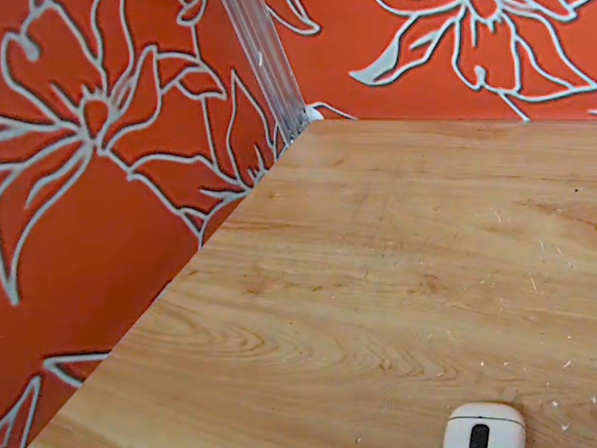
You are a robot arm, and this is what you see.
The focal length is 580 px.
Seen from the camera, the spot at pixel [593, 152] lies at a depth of 21.7 in.
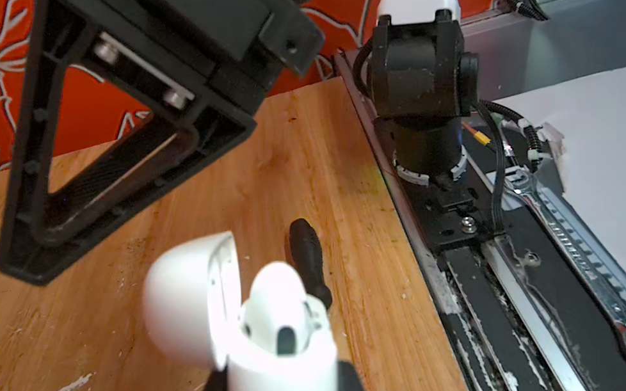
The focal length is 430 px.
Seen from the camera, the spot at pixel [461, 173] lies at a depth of 16.6 in.
